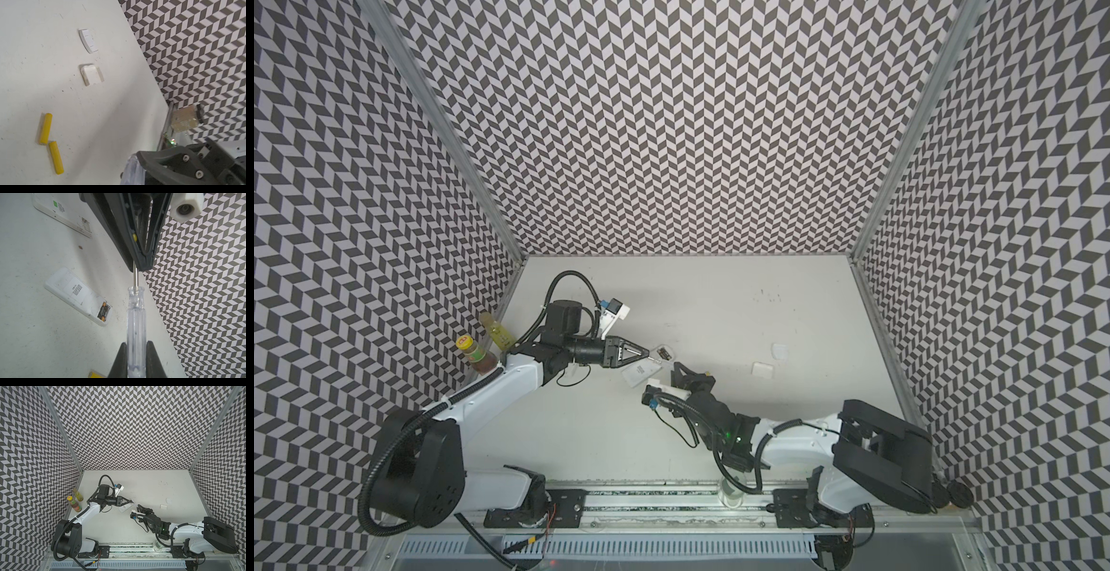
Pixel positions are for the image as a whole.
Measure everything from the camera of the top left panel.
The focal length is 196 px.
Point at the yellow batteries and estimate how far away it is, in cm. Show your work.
Location: (46, 128)
Opposite edges: (42, 144), (48, 113)
Apparent span = √((48 - 42)² + (144 - 113)²) = 32 px
True span ≈ 4.3 cm
Depth = focal length × true span / apparent span = 196 × 4.3 / 32 = 26.3 cm
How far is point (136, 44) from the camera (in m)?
0.67
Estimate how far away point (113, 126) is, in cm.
42.5
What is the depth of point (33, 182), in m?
0.25
